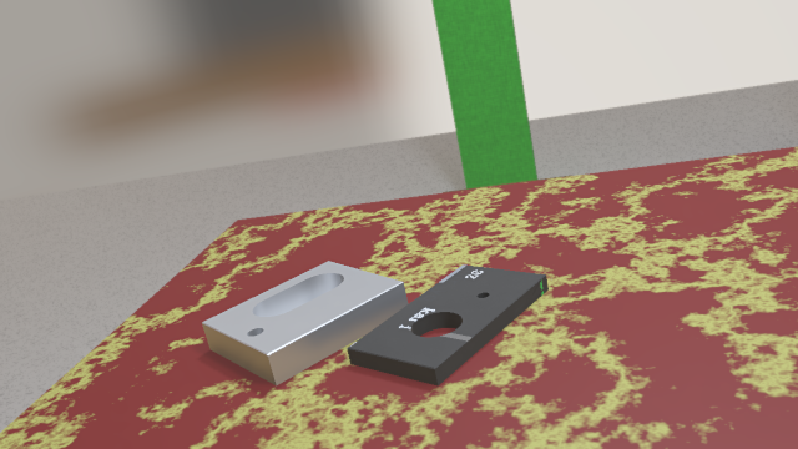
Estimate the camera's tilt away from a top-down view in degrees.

71 deg

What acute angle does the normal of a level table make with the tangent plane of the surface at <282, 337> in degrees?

89 deg

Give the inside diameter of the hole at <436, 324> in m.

0.03 meters

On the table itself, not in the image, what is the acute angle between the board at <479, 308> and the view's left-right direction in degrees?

50 deg

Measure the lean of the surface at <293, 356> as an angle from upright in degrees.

0 deg

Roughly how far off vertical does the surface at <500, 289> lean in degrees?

90 deg

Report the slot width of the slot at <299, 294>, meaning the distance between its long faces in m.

0.03 meters

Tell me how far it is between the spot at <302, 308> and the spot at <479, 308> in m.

0.10 meters

